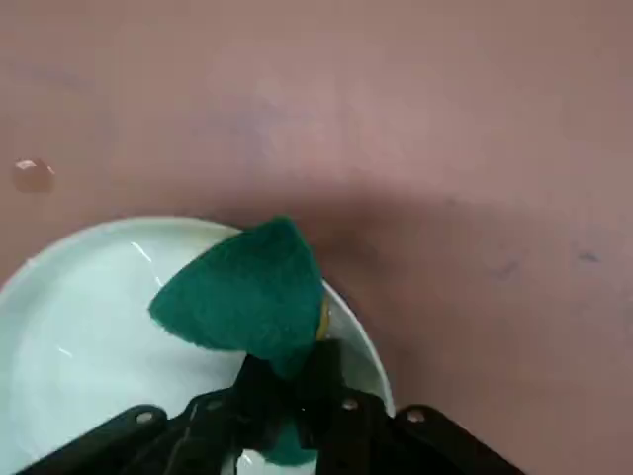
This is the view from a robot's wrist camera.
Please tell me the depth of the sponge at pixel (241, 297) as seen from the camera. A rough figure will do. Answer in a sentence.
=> Its depth is about 13 cm.
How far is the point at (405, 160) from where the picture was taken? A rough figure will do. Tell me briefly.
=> Somewhere near 15 cm.
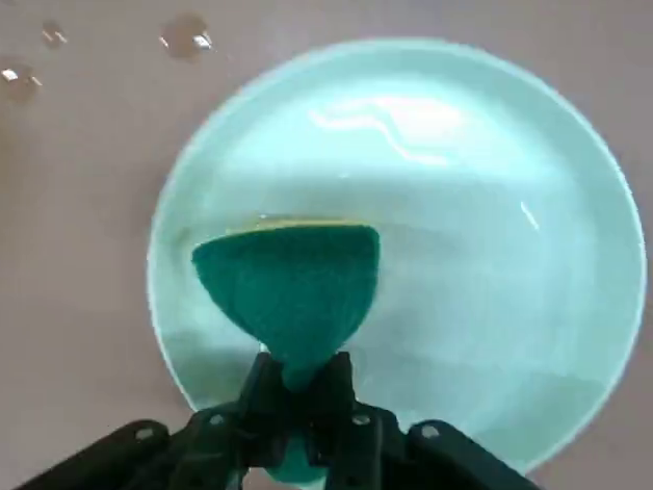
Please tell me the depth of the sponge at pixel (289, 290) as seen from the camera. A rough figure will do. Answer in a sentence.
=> Its depth is about 13 cm.
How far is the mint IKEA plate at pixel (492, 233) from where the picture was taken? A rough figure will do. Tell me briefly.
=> Somewhere near 16 cm.
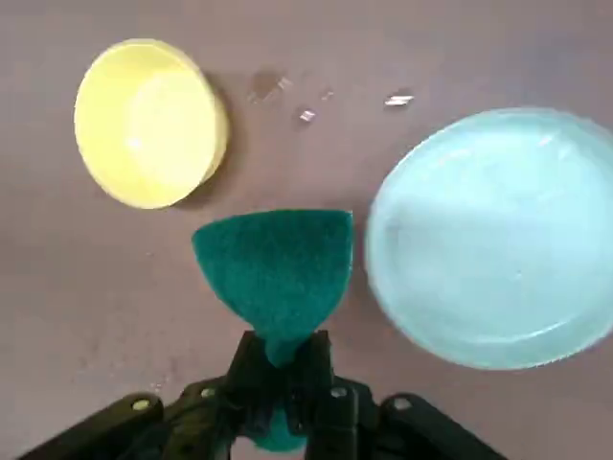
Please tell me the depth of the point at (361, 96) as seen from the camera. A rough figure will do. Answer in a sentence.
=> Its depth is about 27 cm.
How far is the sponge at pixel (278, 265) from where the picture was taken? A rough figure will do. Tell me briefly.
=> Somewhere near 13 cm.
